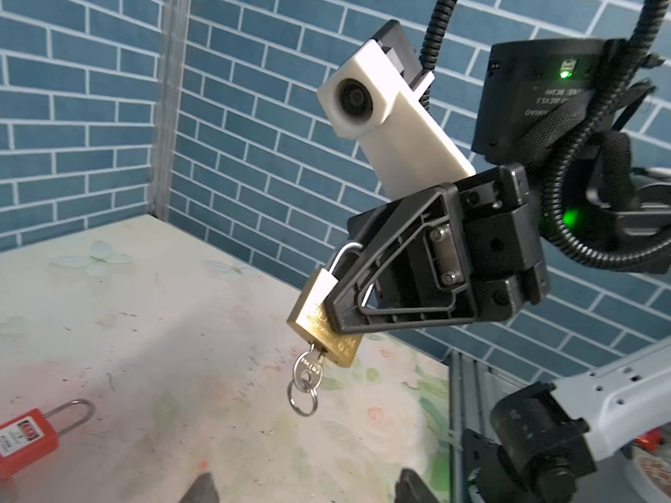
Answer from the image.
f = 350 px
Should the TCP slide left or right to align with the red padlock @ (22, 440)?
Left.
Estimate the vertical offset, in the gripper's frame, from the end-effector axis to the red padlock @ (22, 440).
Down 16.3 cm.
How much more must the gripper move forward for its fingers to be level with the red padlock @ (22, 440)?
15.8 cm.
